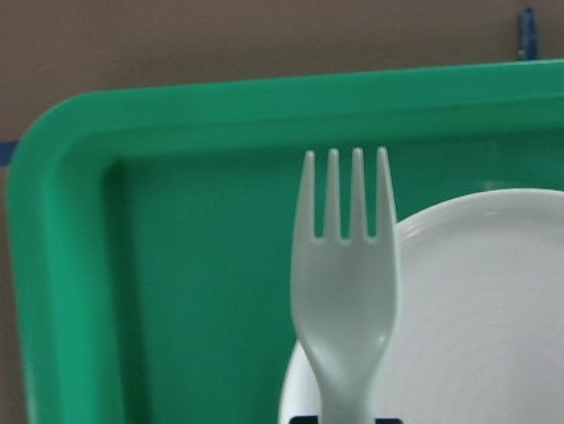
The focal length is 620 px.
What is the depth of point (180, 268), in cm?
25.2
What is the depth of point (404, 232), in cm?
24.1
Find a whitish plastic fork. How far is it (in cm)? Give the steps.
Location: (342, 286)
Endpoints: (290, 292), (397, 292)
Size in the image = 397 - 290 = 107 px
Physical size: about 2.6 cm
Depth = focal length * physical size / size in the image = 620 * 2.6 / 107 = 15.1 cm
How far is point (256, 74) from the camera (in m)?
0.258
